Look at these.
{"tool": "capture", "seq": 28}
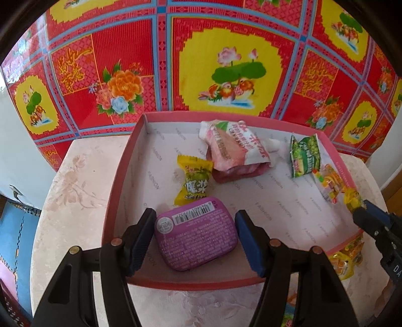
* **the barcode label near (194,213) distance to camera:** 10.8 centimetres
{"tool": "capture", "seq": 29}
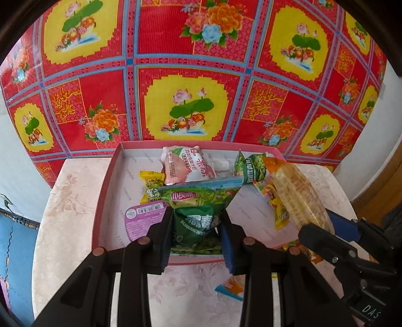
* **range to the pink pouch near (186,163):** 20.9 centimetres
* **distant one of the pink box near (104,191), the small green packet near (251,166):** the small green packet
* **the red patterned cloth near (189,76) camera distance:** 16.3 centimetres
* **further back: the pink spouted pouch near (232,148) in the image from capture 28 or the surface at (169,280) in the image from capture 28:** the pink spouted pouch near (232,148) in the image from capture 28
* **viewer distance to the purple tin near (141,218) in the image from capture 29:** 15.8 centimetres
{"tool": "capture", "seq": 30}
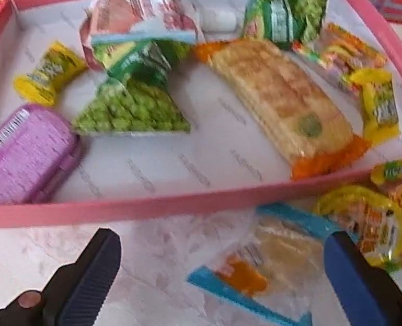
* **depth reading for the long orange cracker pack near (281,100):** 15.6 centimetres
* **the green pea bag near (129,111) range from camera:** 14.8 centimetres
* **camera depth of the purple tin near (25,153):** 14.1 centimetres
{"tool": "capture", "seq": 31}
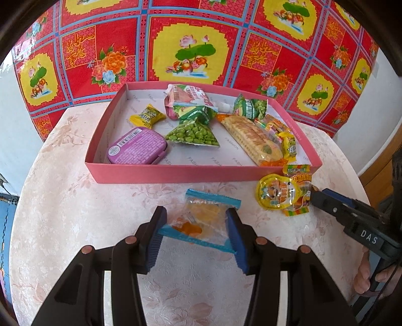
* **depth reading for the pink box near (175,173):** 13.1 centimetres
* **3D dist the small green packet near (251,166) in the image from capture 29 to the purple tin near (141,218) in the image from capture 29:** 17.1 centimetres
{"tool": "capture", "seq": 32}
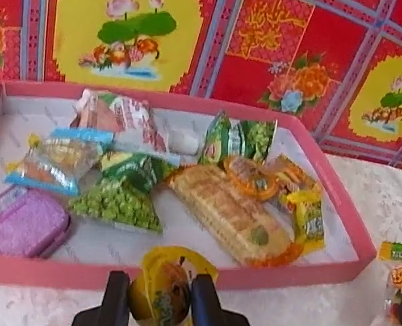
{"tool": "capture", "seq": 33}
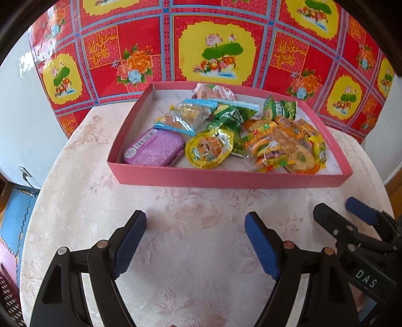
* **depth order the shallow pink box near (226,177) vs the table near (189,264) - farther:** the shallow pink box
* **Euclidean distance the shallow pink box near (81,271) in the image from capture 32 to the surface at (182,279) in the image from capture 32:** 7.2 centimetres
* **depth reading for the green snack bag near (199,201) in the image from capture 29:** 9.5 centimetres
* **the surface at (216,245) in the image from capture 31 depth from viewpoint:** 8.9 centimetres
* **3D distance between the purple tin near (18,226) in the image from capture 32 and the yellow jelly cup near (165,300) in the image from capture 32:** 11.3 centimetres
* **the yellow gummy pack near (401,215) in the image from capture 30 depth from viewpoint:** 12.2 centimetres
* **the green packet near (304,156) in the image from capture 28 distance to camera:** 15.0 centimetres
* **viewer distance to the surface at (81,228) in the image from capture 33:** 10.8 centimetres
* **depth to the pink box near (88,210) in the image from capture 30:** 12.3 centimetres
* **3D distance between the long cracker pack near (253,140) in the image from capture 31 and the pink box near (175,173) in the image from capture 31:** 10.3 centimetres
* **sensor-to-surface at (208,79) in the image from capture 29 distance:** 16.9 centimetres
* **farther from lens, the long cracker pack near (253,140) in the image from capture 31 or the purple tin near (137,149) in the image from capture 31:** the long cracker pack
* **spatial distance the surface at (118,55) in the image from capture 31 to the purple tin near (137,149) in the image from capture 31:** 16.8 centimetres
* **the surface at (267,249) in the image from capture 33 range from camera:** 7.1 centimetres
